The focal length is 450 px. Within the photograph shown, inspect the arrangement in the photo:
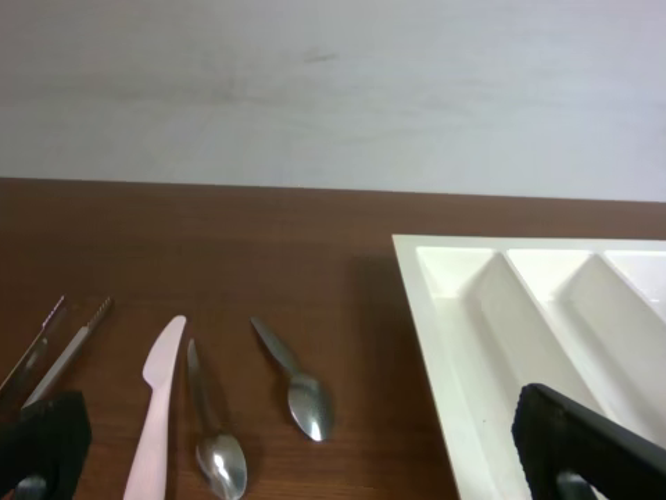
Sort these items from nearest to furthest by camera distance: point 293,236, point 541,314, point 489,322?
1. point 541,314
2. point 489,322
3. point 293,236

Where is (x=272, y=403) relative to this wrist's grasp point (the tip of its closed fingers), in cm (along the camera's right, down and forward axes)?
(-3.4, 7.0, 20.9)

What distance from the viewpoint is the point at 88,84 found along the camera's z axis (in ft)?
1.812

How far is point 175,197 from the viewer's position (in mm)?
576

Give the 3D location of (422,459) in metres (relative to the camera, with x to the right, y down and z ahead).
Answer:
(0.054, 0.126, 0.275)

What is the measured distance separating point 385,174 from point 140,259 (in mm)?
329

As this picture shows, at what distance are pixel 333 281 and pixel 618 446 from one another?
367mm

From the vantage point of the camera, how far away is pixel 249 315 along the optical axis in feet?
1.253

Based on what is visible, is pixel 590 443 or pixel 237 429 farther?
pixel 237 429

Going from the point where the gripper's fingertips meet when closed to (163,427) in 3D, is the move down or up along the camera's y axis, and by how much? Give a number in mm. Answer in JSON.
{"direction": "down", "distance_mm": 79}

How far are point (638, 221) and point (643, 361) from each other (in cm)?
30.3

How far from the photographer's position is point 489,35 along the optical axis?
52.6 cm

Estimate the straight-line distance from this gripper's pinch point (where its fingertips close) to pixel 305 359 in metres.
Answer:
0.252

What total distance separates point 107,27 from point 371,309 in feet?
1.495

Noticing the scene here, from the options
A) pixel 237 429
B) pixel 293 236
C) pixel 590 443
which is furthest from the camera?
pixel 293 236

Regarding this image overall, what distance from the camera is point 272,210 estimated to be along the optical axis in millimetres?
559

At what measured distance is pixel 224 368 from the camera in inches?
12.90

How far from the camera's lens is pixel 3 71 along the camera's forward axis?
545 millimetres

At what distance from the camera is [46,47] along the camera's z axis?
531 mm

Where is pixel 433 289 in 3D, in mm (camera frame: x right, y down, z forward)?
(89, 35, 411)

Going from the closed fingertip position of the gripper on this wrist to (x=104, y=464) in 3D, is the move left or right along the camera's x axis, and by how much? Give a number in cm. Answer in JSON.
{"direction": "left", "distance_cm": 12.8}

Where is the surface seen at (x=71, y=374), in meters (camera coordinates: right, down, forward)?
(-0.190, 0.090, 0.314)

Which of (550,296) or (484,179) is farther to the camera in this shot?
(484,179)

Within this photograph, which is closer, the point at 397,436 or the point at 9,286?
the point at 397,436

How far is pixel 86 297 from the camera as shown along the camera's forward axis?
15.38 inches

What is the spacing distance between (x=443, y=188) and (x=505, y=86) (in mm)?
143

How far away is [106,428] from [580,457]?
284 mm
